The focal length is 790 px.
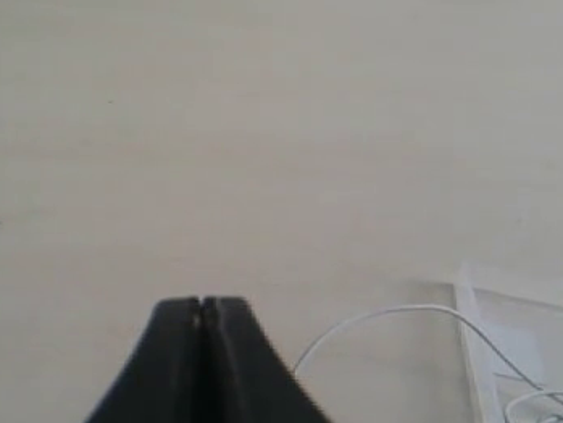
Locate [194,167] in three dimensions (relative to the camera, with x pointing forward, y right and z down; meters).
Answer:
(0.438, -0.048, -0.024)

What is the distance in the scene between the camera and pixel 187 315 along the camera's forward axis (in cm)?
10.9

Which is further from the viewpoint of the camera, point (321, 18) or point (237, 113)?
point (321, 18)

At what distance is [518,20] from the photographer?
695 millimetres

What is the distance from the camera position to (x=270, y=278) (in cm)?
38.5

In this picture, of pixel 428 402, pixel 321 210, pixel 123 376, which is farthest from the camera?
pixel 321 210

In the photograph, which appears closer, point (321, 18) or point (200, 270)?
point (200, 270)

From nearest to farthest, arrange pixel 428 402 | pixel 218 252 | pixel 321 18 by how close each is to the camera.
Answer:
pixel 428 402 < pixel 218 252 < pixel 321 18

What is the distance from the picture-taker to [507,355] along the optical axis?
0.384 metres

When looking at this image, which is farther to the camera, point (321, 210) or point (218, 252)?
point (321, 210)

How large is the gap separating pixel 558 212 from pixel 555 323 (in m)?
0.097

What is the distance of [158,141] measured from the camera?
44.9 centimetres

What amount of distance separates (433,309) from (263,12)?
0.304 meters

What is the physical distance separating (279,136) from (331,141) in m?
0.032

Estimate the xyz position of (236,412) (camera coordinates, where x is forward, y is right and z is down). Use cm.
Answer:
(8.6, -0.5, 2.1)

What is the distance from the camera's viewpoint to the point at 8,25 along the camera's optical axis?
1.676 ft

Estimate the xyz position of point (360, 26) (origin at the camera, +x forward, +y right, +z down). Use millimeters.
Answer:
(623, 62, -145)

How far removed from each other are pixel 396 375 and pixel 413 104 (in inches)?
9.35

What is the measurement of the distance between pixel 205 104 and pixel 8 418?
0.247m

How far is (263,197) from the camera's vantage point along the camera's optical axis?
431 mm

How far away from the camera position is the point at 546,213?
1.572 feet

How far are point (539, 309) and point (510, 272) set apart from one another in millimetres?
25

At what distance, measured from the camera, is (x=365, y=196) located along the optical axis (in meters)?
0.453
